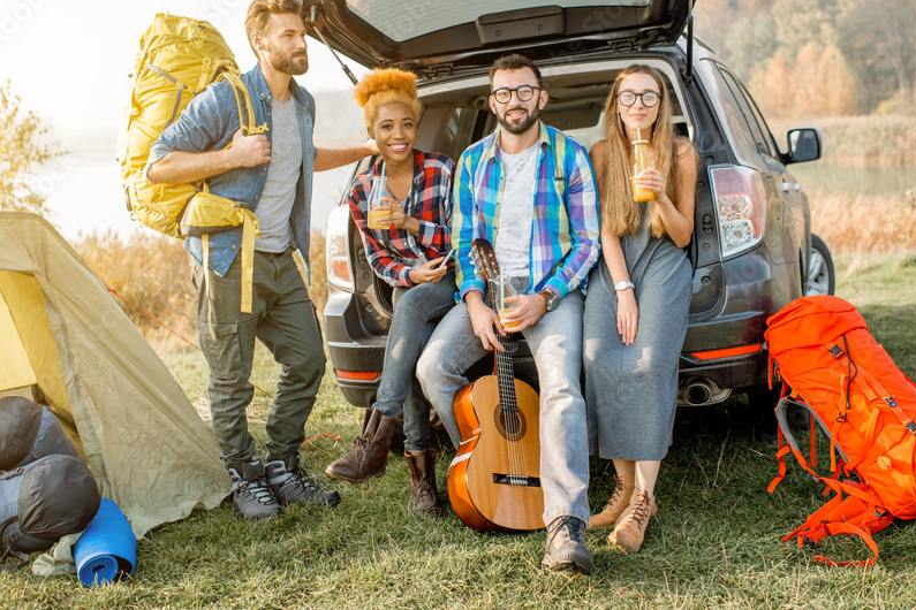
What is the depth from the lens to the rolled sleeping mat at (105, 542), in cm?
232.2
